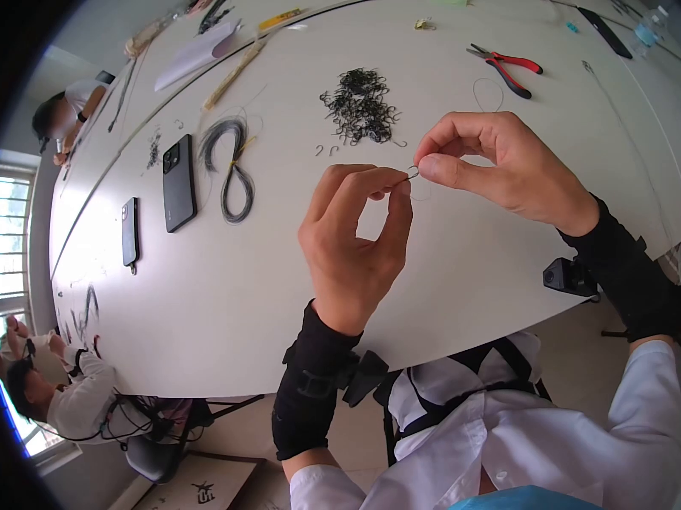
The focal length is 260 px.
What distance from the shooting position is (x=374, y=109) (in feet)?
0.971

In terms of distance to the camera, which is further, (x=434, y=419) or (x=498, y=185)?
(x=434, y=419)

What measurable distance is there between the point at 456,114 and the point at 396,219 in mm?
94

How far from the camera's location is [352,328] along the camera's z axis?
0.691ft

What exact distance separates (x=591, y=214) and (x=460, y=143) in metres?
0.117

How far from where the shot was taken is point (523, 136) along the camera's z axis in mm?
128

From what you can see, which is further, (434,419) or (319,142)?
(434,419)

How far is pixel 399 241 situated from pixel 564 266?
0.171 metres

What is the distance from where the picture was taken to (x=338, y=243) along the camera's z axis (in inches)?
6.43

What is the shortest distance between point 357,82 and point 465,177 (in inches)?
9.74

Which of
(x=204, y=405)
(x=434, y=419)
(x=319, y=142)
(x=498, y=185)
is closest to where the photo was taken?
(x=498, y=185)

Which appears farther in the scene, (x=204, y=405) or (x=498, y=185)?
(x=204, y=405)

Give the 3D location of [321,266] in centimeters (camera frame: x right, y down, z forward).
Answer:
(-1.3, 0.7, 17.5)

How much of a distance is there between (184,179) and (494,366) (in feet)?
2.034

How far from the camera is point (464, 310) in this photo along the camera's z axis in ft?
0.882

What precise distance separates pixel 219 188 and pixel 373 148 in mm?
230

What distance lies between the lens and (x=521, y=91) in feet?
0.784

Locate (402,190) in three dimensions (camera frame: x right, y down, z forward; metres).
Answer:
(0.045, -0.048, 0.185)

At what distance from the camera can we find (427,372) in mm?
407

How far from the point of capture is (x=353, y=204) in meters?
0.164

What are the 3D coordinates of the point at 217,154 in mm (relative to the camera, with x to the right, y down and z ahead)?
(-196, -156, 355)

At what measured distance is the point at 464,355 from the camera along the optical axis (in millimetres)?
396

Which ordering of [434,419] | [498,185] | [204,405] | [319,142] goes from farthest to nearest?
[204,405] → [434,419] → [319,142] → [498,185]
